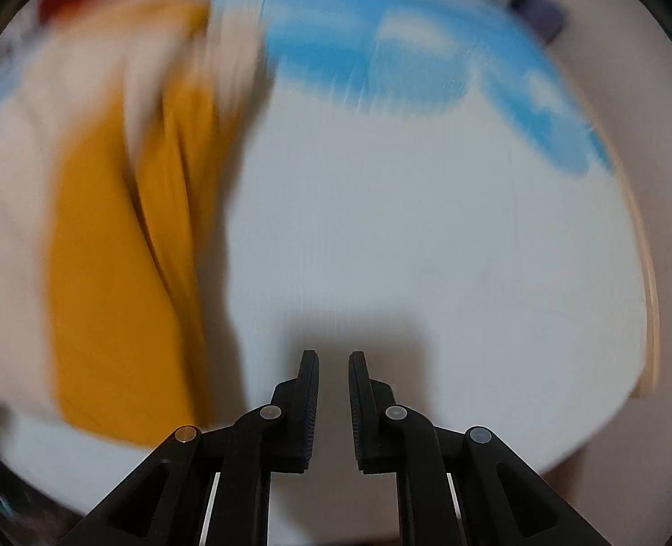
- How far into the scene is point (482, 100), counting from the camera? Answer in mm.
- 280 mm
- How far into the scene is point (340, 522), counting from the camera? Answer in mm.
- 138 mm
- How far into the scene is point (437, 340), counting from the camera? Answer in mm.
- 185 mm
